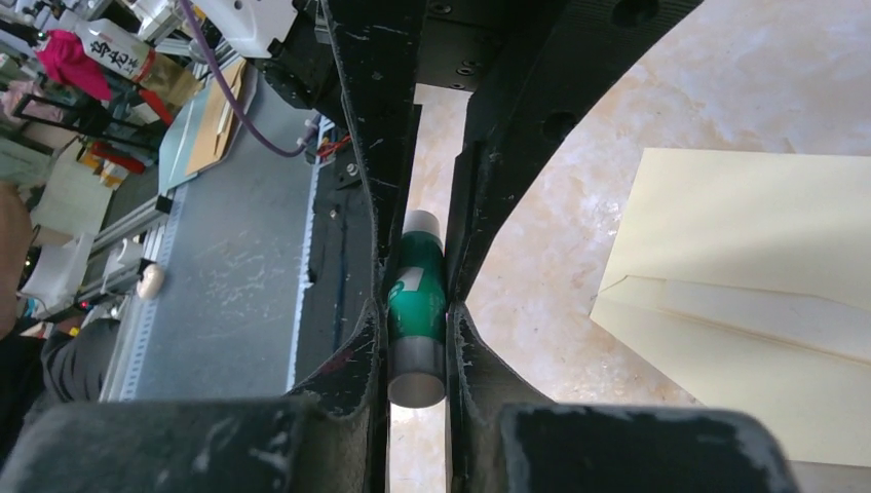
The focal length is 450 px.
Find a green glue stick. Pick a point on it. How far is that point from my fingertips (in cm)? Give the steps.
Where the fingertips would meet: pixel (423, 311), depth ≈ 14.9 cm
Green glue stick: pixel (415, 298), depth ≈ 13.6 cm
Forward = object depth − fingertip depth = 13.6 − 14.9 = -1.3 cm
Right of the fingertips ≈ -0.2 cm
Down from the fingertips ≈ -0.6 cm
Straight-line distance = √(forward² + right² + down²) = √((-1.3)² + (-0.2)² + (-0.6)²) = 1.4 cm
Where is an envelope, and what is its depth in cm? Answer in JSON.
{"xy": [733, 298], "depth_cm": 25.1}
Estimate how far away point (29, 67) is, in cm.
244.9
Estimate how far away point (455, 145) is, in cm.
42.7
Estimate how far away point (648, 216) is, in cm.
29.6
